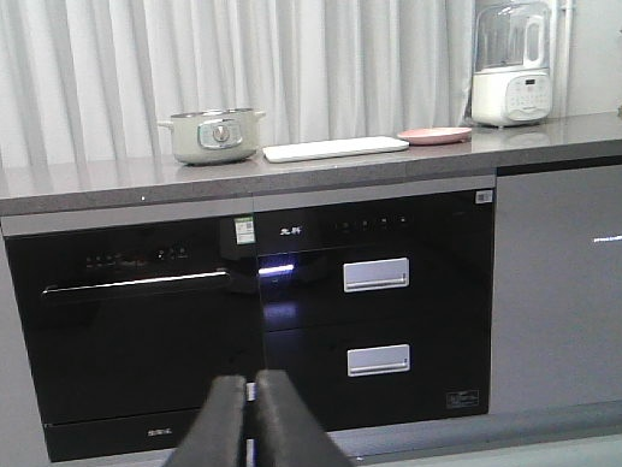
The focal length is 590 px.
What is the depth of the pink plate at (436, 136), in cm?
152.7
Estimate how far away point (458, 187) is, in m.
1.439
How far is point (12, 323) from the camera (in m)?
1.459
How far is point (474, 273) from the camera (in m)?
1.509
